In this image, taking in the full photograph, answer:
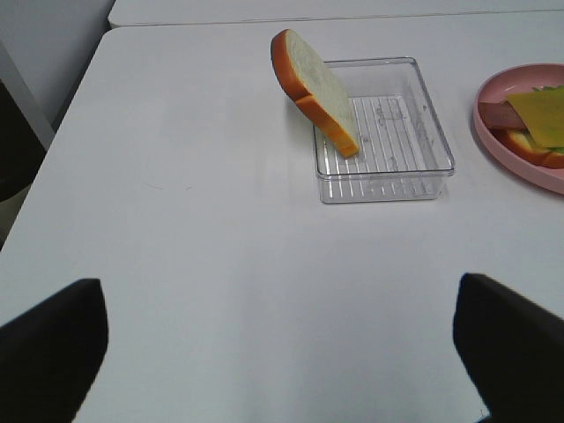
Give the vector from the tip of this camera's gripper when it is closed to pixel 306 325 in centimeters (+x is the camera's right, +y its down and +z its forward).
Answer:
(2.2, 8.1, 24.8)

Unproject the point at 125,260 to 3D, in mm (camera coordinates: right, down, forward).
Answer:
(-148, 65, 419)

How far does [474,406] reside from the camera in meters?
0.324

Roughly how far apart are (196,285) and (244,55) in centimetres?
37.4

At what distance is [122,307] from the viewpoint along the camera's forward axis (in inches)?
15.25

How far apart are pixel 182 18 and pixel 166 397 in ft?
1.919

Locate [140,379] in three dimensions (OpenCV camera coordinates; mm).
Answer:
(-110, 147, 346)

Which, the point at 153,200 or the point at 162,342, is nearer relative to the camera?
the point at 162,342

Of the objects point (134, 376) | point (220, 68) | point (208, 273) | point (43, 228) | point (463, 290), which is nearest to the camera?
point (463, 290)

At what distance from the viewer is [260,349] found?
0.357 metres

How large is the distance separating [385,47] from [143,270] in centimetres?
46.4

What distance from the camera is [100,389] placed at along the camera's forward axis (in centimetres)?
34.2

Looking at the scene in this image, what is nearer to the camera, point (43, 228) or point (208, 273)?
point (208, 273)

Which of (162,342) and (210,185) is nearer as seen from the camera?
(162,342)

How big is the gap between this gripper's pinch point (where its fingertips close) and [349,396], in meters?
0.249

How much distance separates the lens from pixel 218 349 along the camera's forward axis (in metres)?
0.358

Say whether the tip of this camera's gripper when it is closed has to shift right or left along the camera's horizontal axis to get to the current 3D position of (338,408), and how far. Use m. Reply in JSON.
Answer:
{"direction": "right", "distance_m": 0.043}

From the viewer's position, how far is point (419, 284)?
0.391 m

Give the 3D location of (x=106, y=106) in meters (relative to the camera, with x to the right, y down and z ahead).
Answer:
(-0.228, -0.113, 0.573)

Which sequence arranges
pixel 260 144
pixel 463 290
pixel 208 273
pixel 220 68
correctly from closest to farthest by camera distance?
pixel 463 290 → pixel 208 273 → pixel 260 144 → pixel 220 68

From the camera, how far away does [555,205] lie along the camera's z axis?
44.3cm

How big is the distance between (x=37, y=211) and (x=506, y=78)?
565mm

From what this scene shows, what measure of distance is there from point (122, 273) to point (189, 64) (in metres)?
0.340

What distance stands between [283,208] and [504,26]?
476 millimetres

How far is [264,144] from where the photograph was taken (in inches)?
20.31

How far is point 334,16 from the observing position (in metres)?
0.702

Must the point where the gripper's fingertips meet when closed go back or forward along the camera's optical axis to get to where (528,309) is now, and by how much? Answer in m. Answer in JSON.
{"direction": "back", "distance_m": 0.025}
